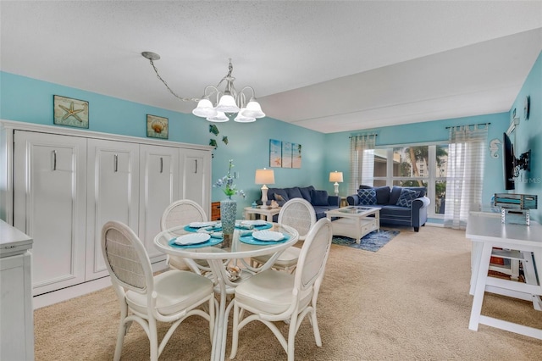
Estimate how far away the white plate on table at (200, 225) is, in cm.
211.9
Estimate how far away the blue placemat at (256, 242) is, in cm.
167.1
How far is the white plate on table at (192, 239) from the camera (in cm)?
161.7
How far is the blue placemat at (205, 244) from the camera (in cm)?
158.6
